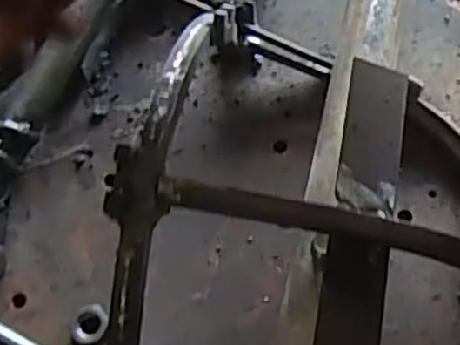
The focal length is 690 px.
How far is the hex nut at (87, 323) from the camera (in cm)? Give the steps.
Edges: (90, 304), (90, 344)
Real size ≈ 2.2 cm
Size in pixels = 344 − 304 = 40 px
Distance = focal length × real size ÷ size in pixels = 690 × 2.2 ÷ 40 = 38.0 cm
